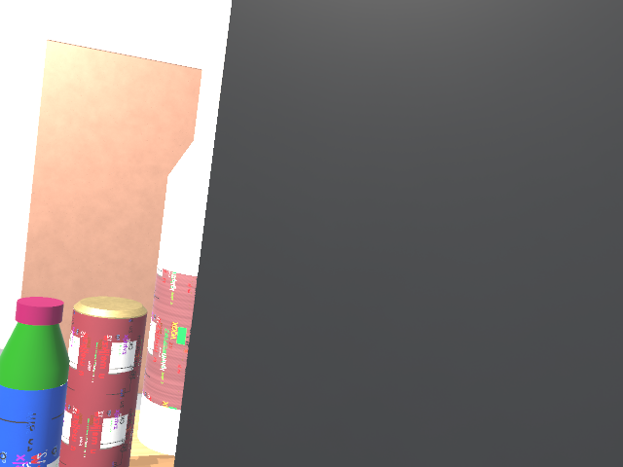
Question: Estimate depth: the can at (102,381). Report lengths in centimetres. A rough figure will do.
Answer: Around 48 cm

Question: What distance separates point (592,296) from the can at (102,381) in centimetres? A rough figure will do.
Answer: Around 35 cm

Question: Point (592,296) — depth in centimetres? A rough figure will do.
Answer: Around 28 cm

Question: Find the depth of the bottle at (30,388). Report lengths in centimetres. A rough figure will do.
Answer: Around 45 cm

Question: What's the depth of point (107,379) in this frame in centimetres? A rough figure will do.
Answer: Around 48 cm

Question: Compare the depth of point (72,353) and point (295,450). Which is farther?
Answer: Point (72,353)

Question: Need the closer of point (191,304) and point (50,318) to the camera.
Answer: Point (50,318)

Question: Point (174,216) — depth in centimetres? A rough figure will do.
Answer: Around 55 cm

